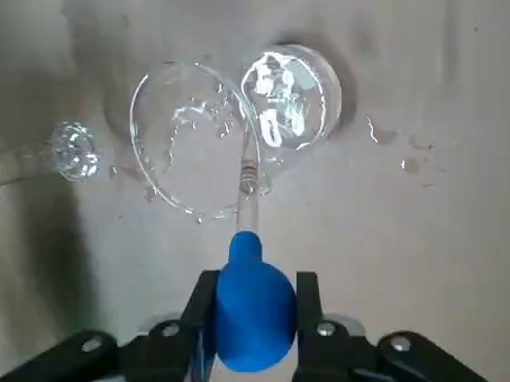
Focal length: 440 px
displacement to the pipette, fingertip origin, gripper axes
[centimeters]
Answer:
0.4 to the left; 1.7 up; 0.6 forward
